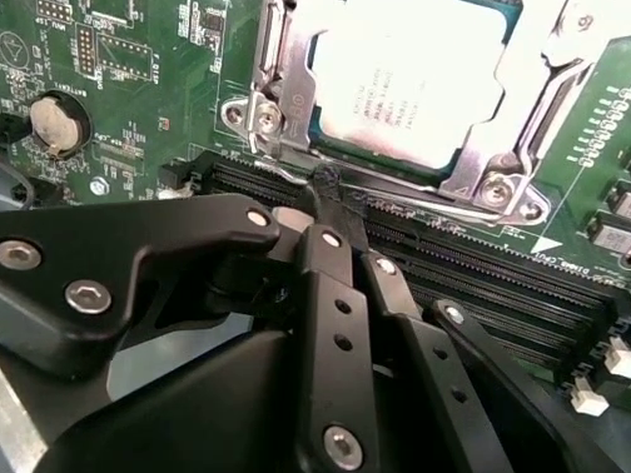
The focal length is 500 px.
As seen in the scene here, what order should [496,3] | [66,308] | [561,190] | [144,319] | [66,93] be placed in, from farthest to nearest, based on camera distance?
[66,93] → [561,190] → [496,3] → [144,319] → [66,308]

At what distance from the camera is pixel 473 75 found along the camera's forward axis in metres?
0.125

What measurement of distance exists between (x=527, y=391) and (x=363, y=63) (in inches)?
3.41

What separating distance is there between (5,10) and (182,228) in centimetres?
12.6

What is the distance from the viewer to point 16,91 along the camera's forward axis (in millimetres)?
177

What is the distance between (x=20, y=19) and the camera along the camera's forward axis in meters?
0.160

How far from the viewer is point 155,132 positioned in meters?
0.169

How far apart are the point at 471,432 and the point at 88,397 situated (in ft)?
0.187

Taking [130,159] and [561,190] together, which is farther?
[130,159]

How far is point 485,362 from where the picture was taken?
10.7cm

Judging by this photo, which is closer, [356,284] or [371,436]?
[371,436]

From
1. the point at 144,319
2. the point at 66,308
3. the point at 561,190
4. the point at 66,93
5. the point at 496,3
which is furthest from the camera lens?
the point at 66,93

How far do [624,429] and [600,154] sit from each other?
0.332 feet

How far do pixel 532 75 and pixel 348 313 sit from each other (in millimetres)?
77

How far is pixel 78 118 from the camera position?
0.170 m

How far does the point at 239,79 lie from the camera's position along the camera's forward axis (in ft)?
0.493

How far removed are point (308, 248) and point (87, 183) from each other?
12.3 cm

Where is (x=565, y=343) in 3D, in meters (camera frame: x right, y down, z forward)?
(0.081, 0.035, 0.165)

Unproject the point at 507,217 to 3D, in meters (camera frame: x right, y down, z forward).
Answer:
(0.057, -0.006, 0.149)

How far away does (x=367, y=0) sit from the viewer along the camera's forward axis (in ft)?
0.400

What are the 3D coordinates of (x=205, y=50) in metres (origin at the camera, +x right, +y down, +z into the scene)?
(-0.033, -0.056, 0.148)

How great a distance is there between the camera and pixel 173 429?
0.204ft

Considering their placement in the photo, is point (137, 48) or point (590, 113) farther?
point (137, 48)
